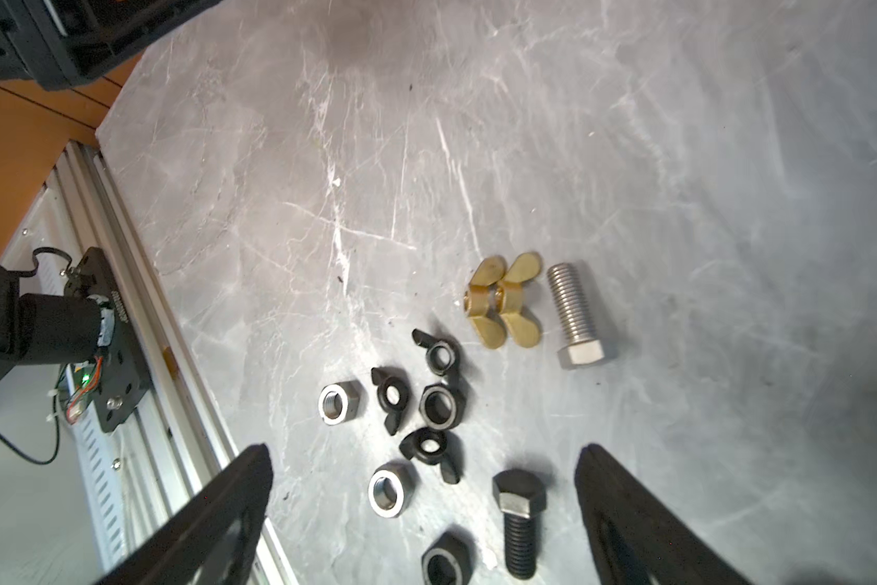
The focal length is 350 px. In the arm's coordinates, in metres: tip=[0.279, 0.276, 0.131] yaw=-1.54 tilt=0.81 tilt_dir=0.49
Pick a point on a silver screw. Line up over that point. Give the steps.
Silver screw: pixel (579, 311)
Where the gripper would land: (506, 405)
Gap right in the image ≈ 0.042 m
Gap up in the image ≈ 0.046 m
Image right, in the arm's axes = (cos(yaw), sin(yaw)) = (cos(-1.54), sin(-1.54)) = (0.031, -1.000)
Image up, in the arm's axes = (-sin(yaw), cos(yaw)) = (1.000, 0.031)
Move = gap right * image right + gap up * image up = 0.042 * (0.031, -1.000) + 0.046 * (1.000, 0.031) = (0.047, -0.041) m
Target = tip + move = (0.279, 0.276) + (0.047, -0.041) = (0.326, 0.235) m
Distance to move = sqrt(0.047^2 + (-0.041)^2) = 0.062 m
Lined up already (within 0.02 m)? 0.062 >= 0.02, so no
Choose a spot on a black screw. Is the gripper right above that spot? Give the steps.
Black screw: pixel (519, 517)
Where the gripper would land: (506, 405)
Gap right in the image ≈ 0.007 m
Gap up in the image ≈ -0.046 m
Image right, in the arm's axes = (cos(yaw), sin(yaw)) = (cos(-1.54), sin(-1.54)) = (0.031, -1.000)
Image up, in the arm's axes = (-sin(yaw), cos(yaw)) = (1.000, 0.031)
Move = gap right * image right + gap up * image up = 0.007 * (0.031, -1.000) + (-0.046) * (1.000, 0.031) = (-0.046, -0.008) m
Target = tip + move = (0.279, 0.276) + (-0.046, -0.008) = (0.233, 0.268) m
Distance to move = sqrt((-0.046)^2 + (-0.008)^2) = 0.047 m
Lined up (within 0.02 m)? 0.047 >= 0.02, so no
